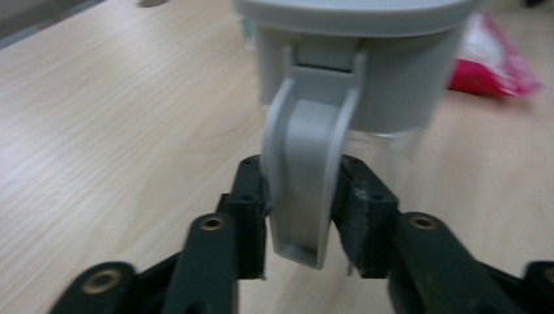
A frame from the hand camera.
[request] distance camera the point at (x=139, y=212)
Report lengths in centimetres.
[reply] 17.0cm
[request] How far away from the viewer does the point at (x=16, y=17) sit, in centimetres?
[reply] 116.8cm
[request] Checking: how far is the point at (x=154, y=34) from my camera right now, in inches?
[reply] 12.9in
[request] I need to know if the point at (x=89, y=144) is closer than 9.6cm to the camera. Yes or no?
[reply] no
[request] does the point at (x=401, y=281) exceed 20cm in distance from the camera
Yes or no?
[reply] no
